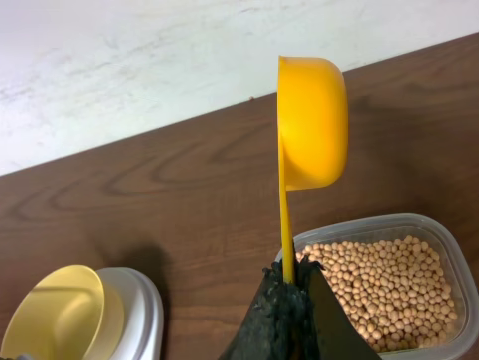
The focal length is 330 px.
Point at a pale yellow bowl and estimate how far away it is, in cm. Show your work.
Pixel: (65, 324)
Edge pixels: (15, 312), (123, 312)
Span in pixels = 123 - 15 = 108 px
Real span ≈ 11.6 cm
Distance from the camera = focal length * real span / span in pixels = 330 * 11.6 / 108 = 35.4 cm
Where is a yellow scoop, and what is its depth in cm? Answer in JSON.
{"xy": [327, 140], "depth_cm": 12.1}
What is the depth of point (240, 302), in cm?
36.1
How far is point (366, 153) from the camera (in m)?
0.421
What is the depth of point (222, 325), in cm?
35.3
